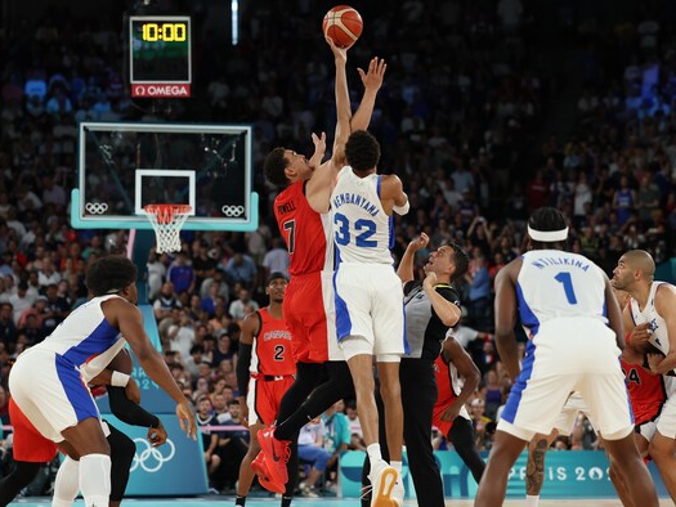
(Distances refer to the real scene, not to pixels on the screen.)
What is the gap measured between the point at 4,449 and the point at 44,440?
25.9 feet

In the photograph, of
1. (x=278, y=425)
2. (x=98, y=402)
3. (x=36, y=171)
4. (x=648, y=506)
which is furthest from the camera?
(x=36, y=171)

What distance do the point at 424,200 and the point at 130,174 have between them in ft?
28.8

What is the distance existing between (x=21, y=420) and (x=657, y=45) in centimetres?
1989

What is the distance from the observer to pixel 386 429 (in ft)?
29.0

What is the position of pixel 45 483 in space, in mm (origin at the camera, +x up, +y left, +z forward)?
(-2715, 3453, 16004)

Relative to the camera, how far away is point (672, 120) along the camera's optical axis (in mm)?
23691

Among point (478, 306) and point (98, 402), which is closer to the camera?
point (98, 402)

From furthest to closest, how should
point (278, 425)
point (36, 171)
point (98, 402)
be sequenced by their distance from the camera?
1. point (36, 171)
2. point (98, 402)
3. point (278, 425)

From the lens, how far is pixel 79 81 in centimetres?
2486

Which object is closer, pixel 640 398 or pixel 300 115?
pixel 640 398

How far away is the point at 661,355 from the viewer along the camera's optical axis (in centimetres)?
966

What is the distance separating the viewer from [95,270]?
8612mm

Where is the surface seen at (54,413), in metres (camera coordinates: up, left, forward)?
(-0.96, 1.69, 8.09)

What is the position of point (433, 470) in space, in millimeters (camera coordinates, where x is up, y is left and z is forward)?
(-1414, -621, 8838)

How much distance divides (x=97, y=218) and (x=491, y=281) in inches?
306

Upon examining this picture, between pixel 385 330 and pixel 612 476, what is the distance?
1.90 meters

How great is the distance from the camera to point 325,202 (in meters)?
9.34

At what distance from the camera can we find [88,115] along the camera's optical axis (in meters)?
24.0

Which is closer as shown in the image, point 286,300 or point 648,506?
point 648,506

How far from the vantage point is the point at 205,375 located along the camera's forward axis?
17573 mm

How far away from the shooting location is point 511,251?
2093 cm

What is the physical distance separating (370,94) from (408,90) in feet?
53.7
